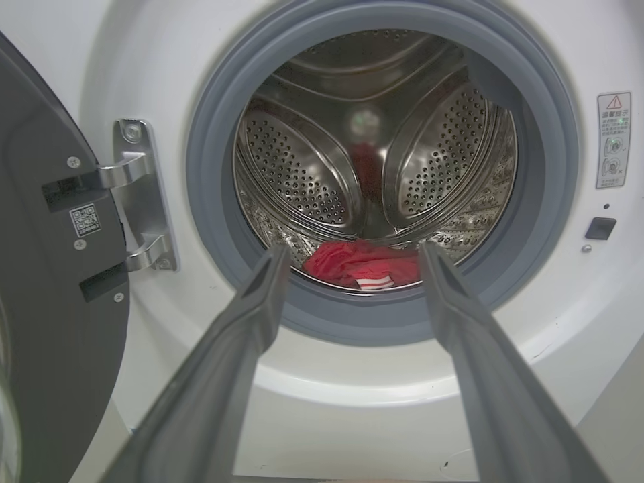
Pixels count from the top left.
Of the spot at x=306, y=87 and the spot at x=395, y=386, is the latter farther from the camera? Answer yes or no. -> no
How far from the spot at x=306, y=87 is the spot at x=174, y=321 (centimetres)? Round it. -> 46
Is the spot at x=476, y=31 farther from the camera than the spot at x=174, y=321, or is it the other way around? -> spot at x=174, y=321
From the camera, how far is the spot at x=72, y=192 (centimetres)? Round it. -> 24
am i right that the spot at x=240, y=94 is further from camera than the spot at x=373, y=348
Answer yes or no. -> no
